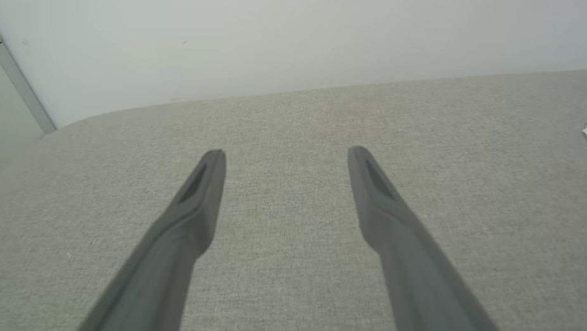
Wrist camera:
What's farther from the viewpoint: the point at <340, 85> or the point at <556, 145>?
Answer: The point at <340, 85> sits farther back.
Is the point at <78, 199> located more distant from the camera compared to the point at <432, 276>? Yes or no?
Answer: yes
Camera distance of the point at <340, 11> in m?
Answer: Maybe 0.505 metres.
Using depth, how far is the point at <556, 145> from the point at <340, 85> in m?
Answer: It comes to 0.383 metres.
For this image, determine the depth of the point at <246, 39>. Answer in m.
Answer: Its depth is about 0.540 metres.
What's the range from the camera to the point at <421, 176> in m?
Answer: 0.244 metres.
